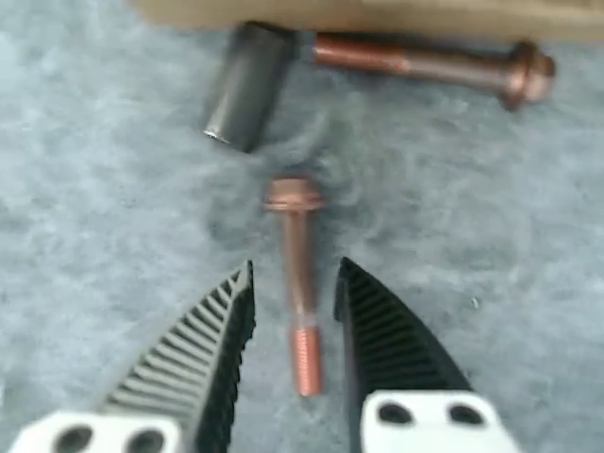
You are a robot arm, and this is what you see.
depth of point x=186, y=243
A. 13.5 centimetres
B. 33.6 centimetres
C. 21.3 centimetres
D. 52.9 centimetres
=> A.
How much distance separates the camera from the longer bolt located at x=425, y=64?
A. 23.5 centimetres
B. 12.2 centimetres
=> B.
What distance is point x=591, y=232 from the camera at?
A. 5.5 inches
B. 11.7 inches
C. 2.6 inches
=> A.
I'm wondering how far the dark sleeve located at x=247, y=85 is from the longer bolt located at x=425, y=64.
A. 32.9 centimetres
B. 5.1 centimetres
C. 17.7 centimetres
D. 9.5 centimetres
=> B.
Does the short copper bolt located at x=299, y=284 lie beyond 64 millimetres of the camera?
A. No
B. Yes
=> B.
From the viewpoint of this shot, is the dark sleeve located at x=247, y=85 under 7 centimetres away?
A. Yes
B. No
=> B.
